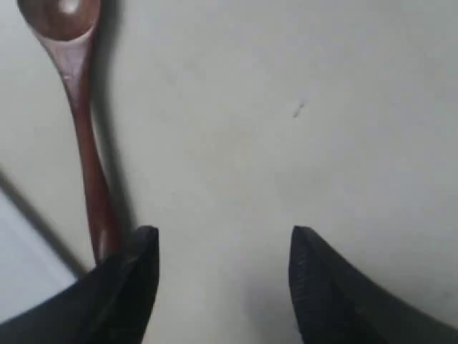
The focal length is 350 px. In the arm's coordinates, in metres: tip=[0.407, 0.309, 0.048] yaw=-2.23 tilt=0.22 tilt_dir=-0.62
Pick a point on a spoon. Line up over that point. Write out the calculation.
Spoon: at (62, 24)
Where the gripper would land: (226, 204)
Error right in the image ≈ -0.076 m
Error up in the image ≈ 0.084 m
Image right, in the arm's axes = (cos(yaw), sin(yaw)) = (cos(-2.23), sin(-2.23)) = (-0.612, -0.790)
Image up, in the arm's axes = (-sin(yaw), cos(yaw)) = (0.790, -0.612)
Move = error right × image right + error up × image up = -0.076 × (-0.612, -0.790) + 0.084 × (0.790, -0.612) = (0.113, 0.009) m
New position = tip + move = (0.407, 0.309) + (0.113, 0.009) = (0.520, 0.318) m
Length of the move = √(0.113² + 0.009²) = 0.113 m
Lined up before moving (within 0.02 m)? 0.113 ≥ 0.02, so no
